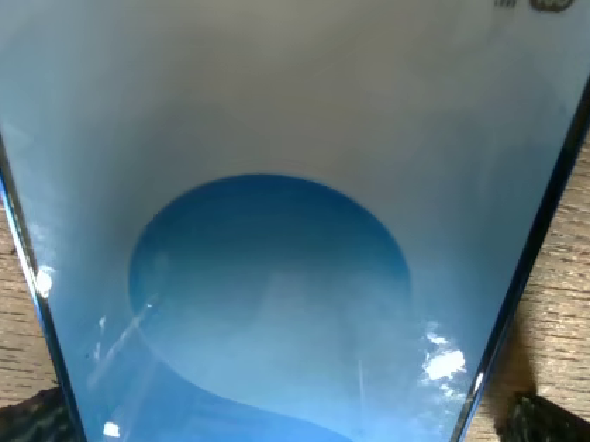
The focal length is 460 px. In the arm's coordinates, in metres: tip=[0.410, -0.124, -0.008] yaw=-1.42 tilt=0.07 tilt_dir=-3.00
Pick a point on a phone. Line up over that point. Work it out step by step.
Phone: pixel (283, 162)
Going straight down, the gripper lands at: (300, 416)
Error right in the image ≈ -0.002 m
Error up in the image ≈ 0.055 m
Image right, in the arm's axes = (cos(yaw), sin(yaw)) = (cos(-1.42), sin(-1.42)) = (0.150, -0.989)
Image up, in the arm's axes = (-sin(yaw), cos(yaw)) = (0.989, 0.150)
Move = error right × image right + error up × image up = -0.002 × (0.150, -0.989) + 0.055 × (0.989, 0.150) = (0.054, 0.010) m
Goal = tip + move = (0.410, -0.124) + (0.054, 0.010) = (0.464, -0.114) m
Distance to move = √(0.054² + 0.010²) = 0.055 m
Lined up before moving (within 0.02 m)? 0.055 ≥ 0.02, so no
